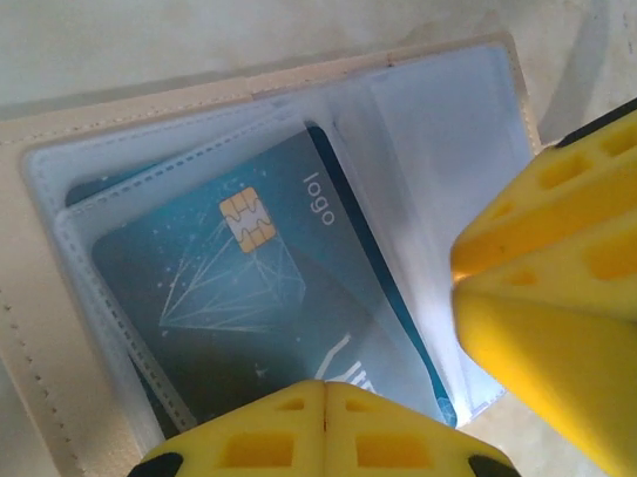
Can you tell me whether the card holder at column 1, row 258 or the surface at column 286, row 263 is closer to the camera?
Depth-wise, of the card holder at column 1, row 258 and the surface at column 286, row 263, the nearer is the card holder at column 1, row 258.

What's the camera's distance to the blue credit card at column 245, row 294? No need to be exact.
The blue credit card at column 245, row 294 sits 9 cm from the camera.

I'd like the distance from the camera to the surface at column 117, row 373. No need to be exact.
The z-distance from the camera to the surface at column 117, row 373 is 8 cm.

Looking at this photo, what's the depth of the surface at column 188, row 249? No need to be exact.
The depth of the surface at column 188, row 249 is 9 cm.

